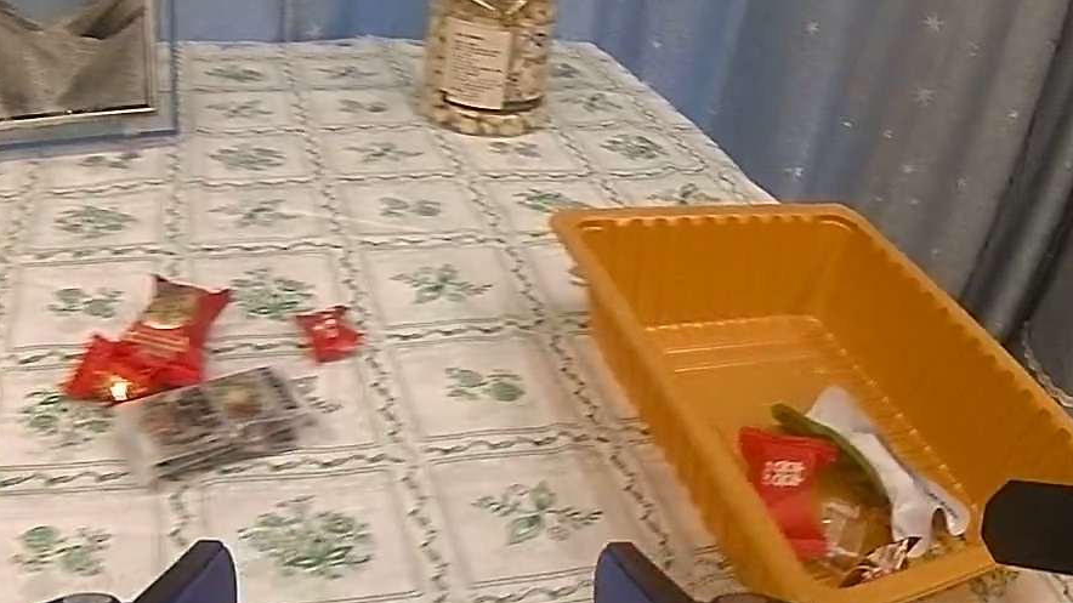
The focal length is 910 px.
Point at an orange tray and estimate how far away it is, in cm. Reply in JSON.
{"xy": [721, 313], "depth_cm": 51.3}
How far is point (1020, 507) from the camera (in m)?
0.164
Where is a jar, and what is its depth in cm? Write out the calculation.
Pixel: (492, 12)
Endpoints: (427, 32), (550, 43)
Apparent size = √((550 − 427)² + (43 − 32)²) = 123 px
Actual size ≈ 9.5 cm
Distance = focal length × actual size ÷ apparent size = 910 × 9.5 ÷ 123 = 70.3 cm
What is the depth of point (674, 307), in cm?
50.3
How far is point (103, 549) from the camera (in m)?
0.344
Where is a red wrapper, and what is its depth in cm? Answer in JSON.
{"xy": [330, 335], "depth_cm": 45.5}
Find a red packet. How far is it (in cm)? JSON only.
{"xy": [782, 467], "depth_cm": 37.9}
